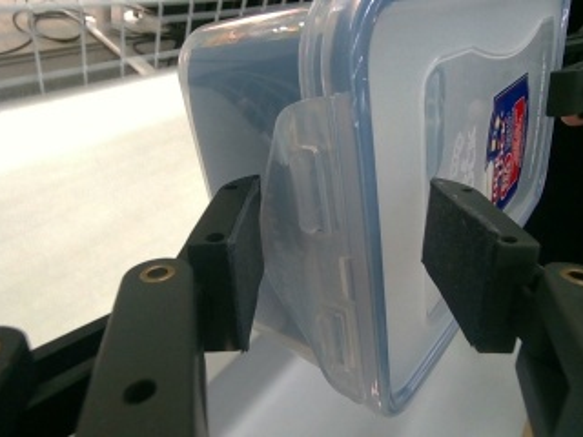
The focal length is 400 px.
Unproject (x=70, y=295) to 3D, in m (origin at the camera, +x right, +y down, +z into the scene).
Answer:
(-0.192, 0.067, 0.356)

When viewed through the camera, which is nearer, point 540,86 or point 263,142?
point 263,142

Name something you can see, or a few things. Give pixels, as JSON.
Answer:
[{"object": "folded-down lid clasp", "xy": [312, 264]}]

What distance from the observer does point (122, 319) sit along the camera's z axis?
66 mm

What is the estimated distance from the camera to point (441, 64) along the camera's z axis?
14.1 centimetres

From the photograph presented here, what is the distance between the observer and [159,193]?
47.4 centimetres

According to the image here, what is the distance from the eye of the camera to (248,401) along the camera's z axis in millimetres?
352

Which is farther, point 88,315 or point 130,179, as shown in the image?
point 130,179

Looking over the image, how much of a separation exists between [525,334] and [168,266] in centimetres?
7.3

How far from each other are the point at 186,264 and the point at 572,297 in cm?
7.1

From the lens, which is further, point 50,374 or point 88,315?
point 88,315

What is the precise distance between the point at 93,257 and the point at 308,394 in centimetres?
24.2

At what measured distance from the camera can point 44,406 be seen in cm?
6.5

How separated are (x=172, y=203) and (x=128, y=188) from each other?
0.052 meters

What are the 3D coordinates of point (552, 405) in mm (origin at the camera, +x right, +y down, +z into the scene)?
(45, 33, 65)

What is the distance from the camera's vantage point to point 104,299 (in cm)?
36.2

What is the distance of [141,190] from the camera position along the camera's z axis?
46.9 centimetres

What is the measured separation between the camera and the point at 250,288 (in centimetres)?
9.6
